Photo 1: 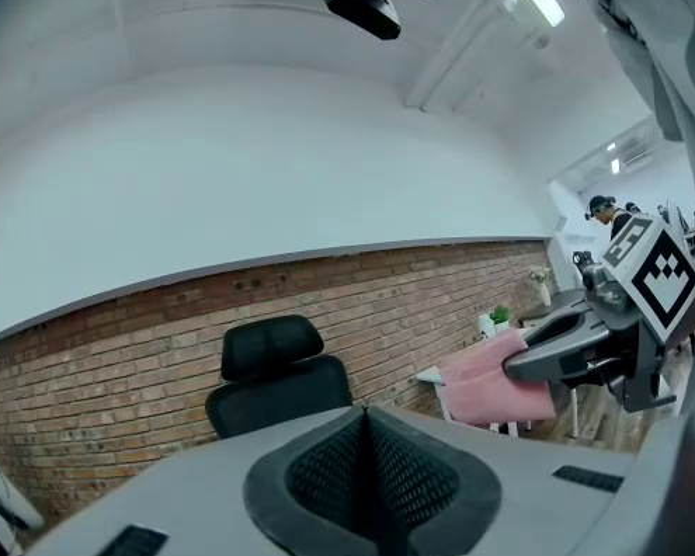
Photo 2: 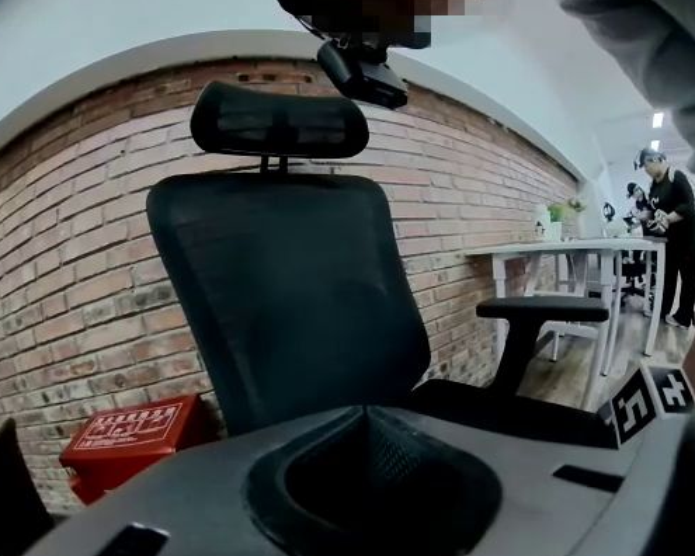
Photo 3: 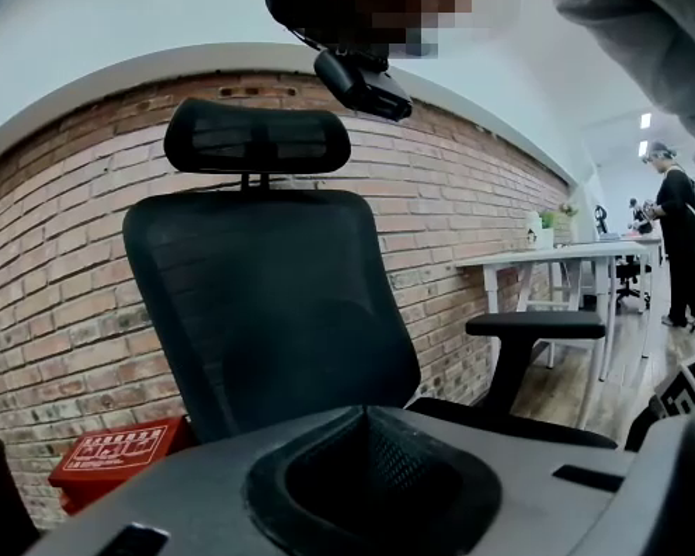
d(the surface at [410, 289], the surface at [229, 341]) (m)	0.59
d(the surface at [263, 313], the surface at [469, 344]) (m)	0.90
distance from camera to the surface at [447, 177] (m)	0.82
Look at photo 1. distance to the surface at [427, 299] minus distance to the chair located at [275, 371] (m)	0.52
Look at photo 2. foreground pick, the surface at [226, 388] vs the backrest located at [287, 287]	surface at [226, 388]
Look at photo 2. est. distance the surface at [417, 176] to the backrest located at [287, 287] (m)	0.63
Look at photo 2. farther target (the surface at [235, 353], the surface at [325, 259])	surface at [325, 259]
